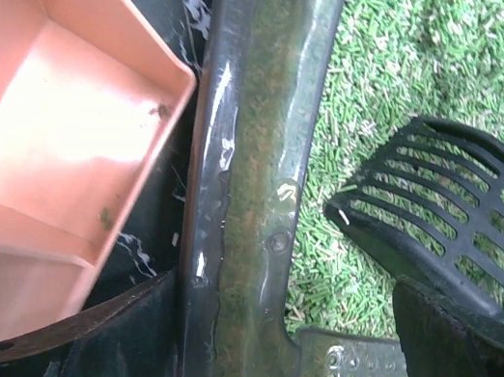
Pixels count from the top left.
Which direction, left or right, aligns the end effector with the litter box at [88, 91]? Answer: left
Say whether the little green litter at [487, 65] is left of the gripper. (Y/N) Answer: N
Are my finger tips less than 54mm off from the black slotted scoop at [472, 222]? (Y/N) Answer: N
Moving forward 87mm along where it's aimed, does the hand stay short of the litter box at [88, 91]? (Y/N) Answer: N
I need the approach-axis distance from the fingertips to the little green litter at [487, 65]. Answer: 143mm
